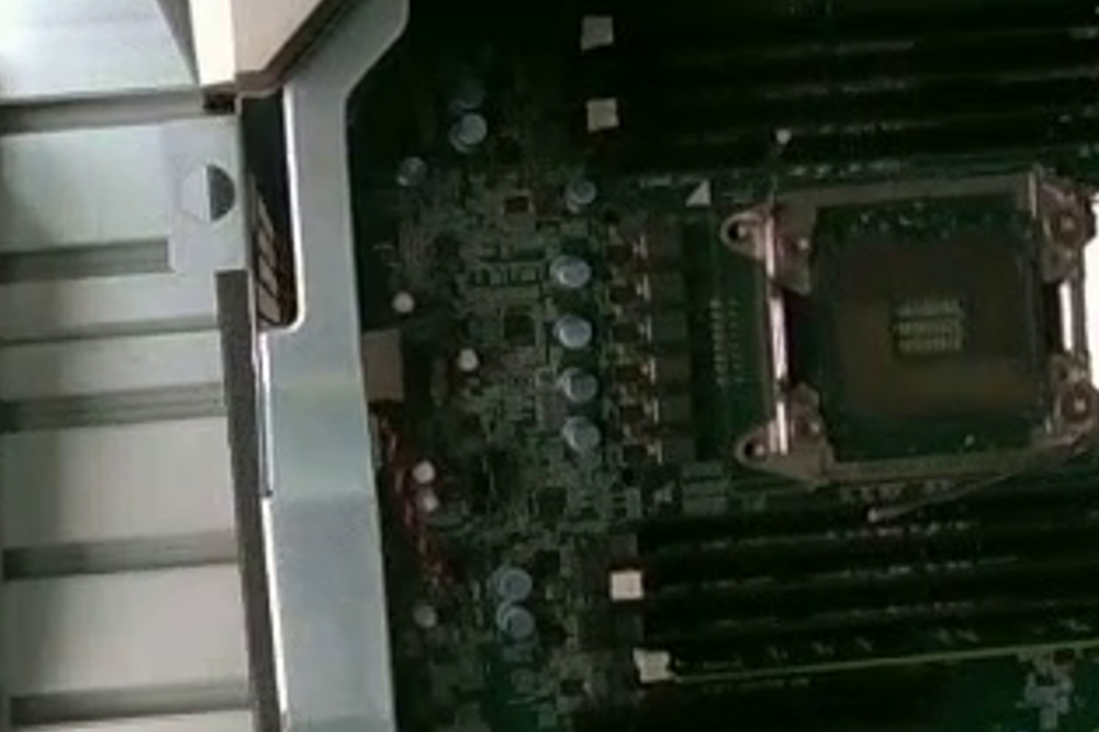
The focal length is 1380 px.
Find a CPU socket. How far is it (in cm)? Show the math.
Pixel: (915, 316)
Endpoints: (756, 340), (1084, 317)
Apparent size = sqrt((1084 - 756)^2 + (340 - 317)^2) = 329 px
True size ≈ 8.4 cm
Distance from the camera = focal length * true size / apparent size = 1380 * 8.4 / 329 = 35.2 cm
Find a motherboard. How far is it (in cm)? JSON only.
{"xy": [915, 387], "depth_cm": 35.2}
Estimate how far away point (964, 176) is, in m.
0.35
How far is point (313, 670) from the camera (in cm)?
20.3
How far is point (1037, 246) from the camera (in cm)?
35.2
